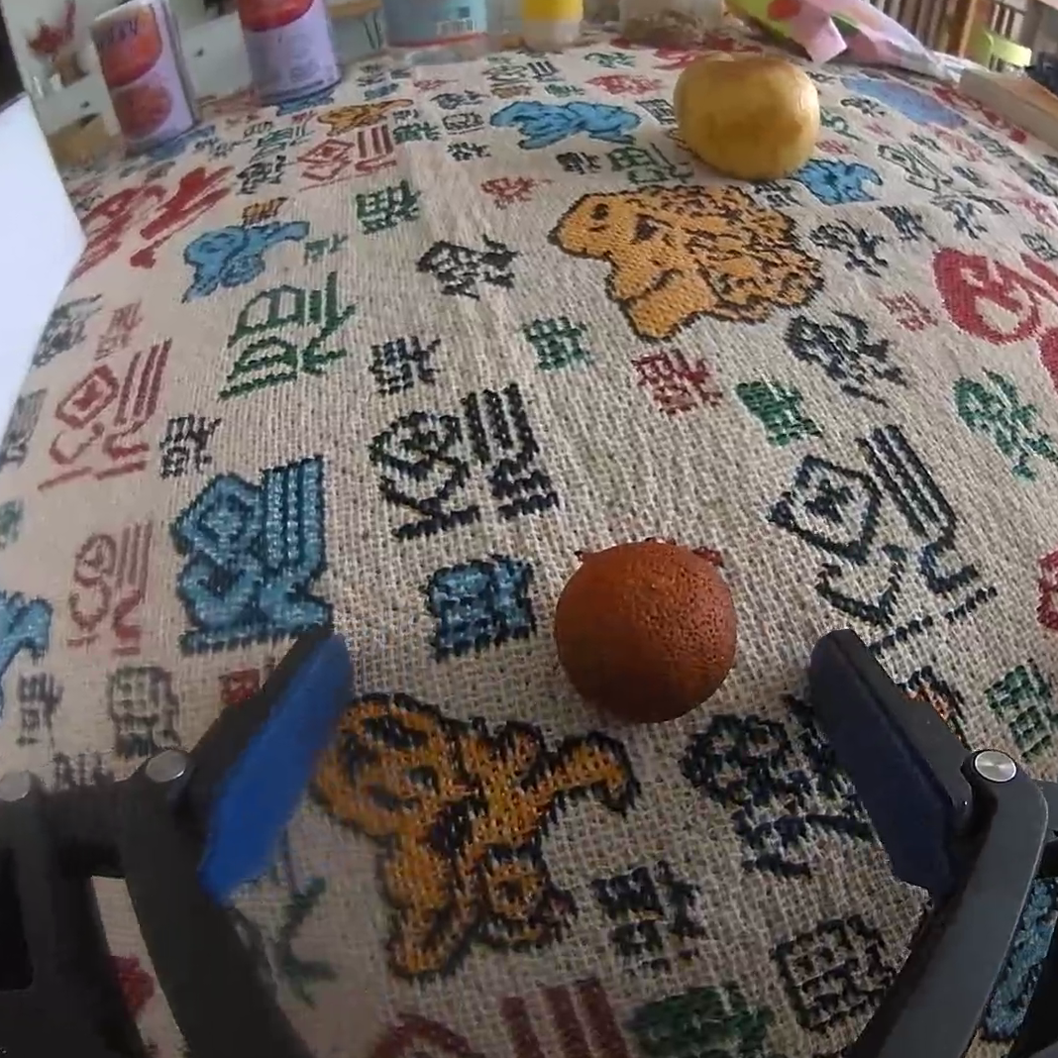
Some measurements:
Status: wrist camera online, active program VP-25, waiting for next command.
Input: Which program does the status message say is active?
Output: The active program is VP-25.
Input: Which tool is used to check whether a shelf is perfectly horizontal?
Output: A spirit level
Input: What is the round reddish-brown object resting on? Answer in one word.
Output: Cloth
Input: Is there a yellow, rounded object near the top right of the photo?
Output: Yes, there is a yellow, rounded object near the top right.
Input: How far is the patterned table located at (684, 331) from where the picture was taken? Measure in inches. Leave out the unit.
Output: 6.8
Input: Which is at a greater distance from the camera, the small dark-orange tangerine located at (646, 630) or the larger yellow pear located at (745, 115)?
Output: larger yellow pear
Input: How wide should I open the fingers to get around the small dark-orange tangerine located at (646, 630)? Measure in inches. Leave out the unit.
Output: 1.2
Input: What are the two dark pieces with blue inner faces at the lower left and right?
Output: The gripper's fingers
